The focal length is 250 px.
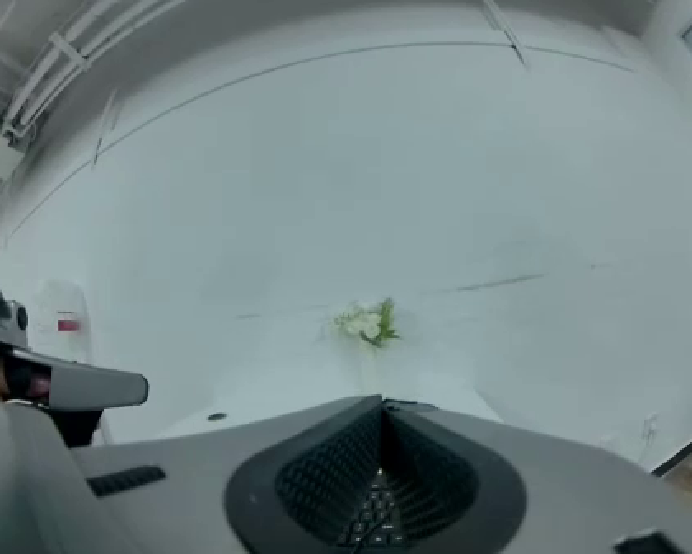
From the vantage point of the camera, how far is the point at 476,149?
755 mm

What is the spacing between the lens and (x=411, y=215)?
0.771 meters

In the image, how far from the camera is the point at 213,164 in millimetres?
970

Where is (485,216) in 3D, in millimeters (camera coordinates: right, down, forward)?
(450, -199, 720)

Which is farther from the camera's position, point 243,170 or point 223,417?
point 243,170

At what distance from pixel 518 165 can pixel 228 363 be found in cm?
125.0

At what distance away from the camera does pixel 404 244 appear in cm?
76.2

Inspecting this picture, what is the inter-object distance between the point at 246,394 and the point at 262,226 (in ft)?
1.925

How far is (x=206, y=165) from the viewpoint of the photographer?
0.977m

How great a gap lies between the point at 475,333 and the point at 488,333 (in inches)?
1.68

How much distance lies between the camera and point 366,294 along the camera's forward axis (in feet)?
2.511

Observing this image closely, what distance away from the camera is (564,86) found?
70.9 centimetres

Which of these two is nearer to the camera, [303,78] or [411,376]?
[411,376]

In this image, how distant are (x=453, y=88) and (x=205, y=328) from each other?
1.350m

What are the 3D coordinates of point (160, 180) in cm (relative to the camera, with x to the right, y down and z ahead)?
(-89.8, -45.1, 103.3)

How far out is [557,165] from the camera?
0.683m

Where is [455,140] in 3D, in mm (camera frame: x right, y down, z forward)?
(385, -497, 775)

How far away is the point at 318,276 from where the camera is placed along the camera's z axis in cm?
80.5

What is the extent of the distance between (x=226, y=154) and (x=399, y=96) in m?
0.751

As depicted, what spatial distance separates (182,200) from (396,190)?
89.9cm

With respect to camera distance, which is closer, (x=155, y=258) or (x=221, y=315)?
(x=221, y=315)
